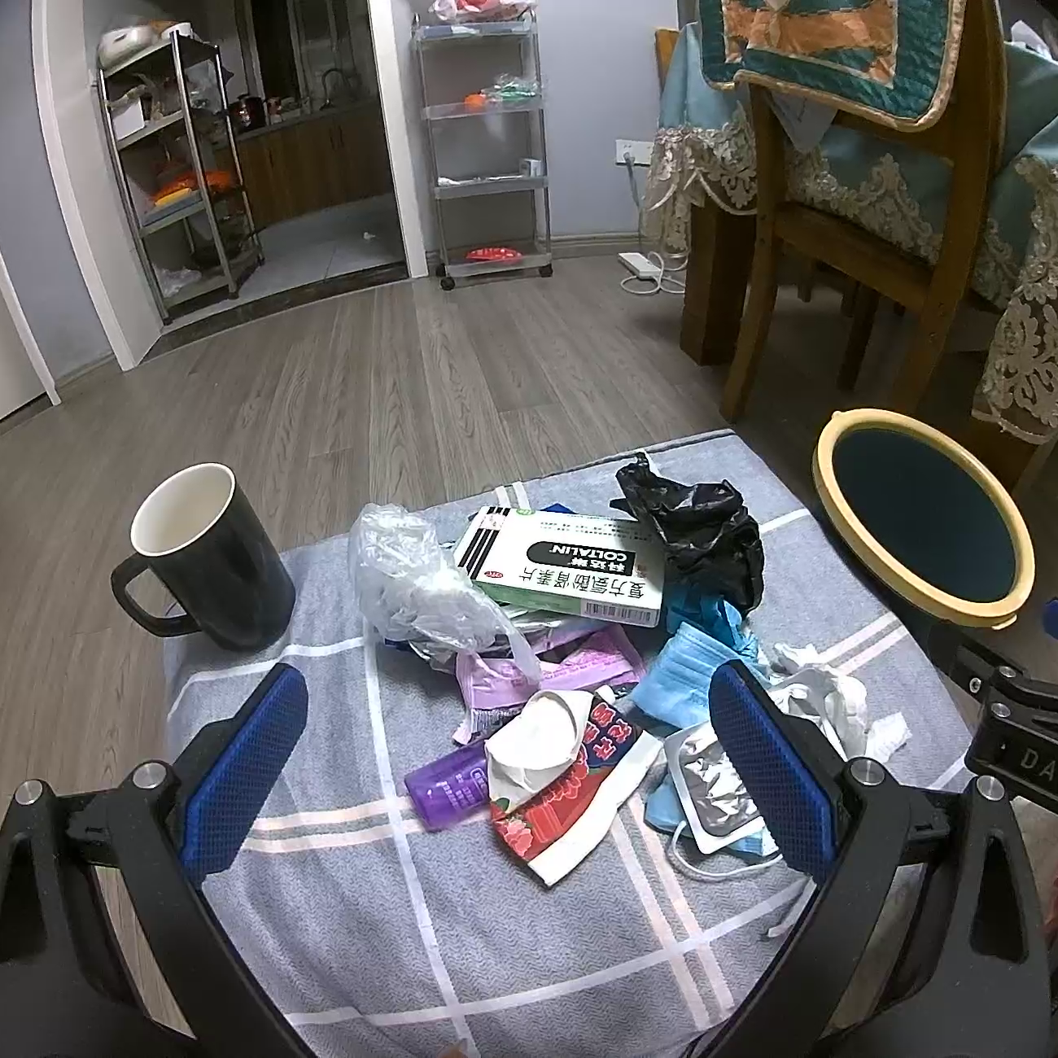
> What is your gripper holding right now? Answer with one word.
Nothing
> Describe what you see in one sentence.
A pile of wrappers, plastic bags, face masks and a medicine box lies on a plaid cloth between two gripper jaws, with a dark mug to the left and shelves, a chair and a table in the background.
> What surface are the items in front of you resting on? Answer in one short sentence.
They are on a grey-blue plaid cloth spread over a wood-look floor.
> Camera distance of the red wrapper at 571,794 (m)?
Maybe 0.225 m.
